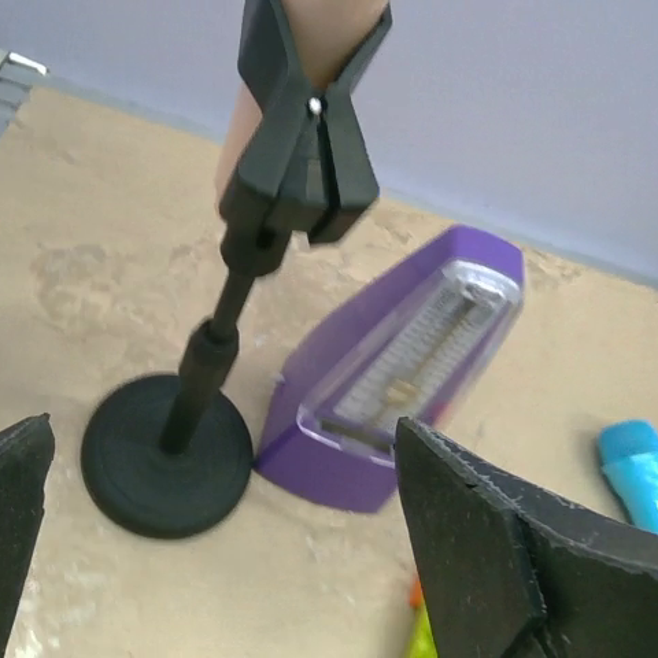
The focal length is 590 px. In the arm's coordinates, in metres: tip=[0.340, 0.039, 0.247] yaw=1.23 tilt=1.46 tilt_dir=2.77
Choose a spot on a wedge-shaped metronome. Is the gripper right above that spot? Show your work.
Wedge-shaped metronome: pixel (348, 446)
Where the gripper would land: (126, 607)
Offset right in the image ≈ 0.114 m
Offset up in the image ≈ 0.084 m
Image right, in the arm's axes = (cos(yaw), sin(yaw)) = (cos(1.23), sin(1.23)) = (0.334, 0.942)
Image up, in the arm's axes = (-sin(yaw), cos(yaw)) = (-0.942, 0.334)
Move = offset right × image right + offset up × image up = 0.114 × (0.334, 0.942) + 0.084 × (-0.942, 0.334) = (-0.041, 0.135) m
Target = tip + move = (0.340, 0.039) + (-0.041, 0.135) = (0.299, 0.174) m
Distance to move = √((-0.041)² + 0.135²) = 0.141 m
Lined up (within 0.02 m)? 0.141 ≥ 0.02, so no
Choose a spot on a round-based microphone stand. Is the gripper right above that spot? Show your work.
Round-based microphone stand: pixel (165, 453)
Where the gripper would land: (126, 607)
Offset right in the image ≈ 0.011 m
Offset up in the image ≈ 0.087 m
Image right, in the arm's axes = (cos(yaw), sin(yaw)) = (cos(1.23), sin(1.23)) = (0.334, 0.942)
Image up, in the arm's axes = (-sin(yaw), cos(yaw)) = (-0.942, 0.334)
Move = offset right × image right + offset up × image up = 0.011 × (0.334, 0.942) + 0.087 × (-0.942, 0.334) = (-0.078, 0.039) m
Target = tip + move = (0.340, 0.039) + (-0.078, 0.039) = (0.262, 0.078) m
Distance to move = √((-0.078)² + 0.039²) = 0.087 m
Lined up (within 0.02 m)? 0.087 ≥ 0.02, so no
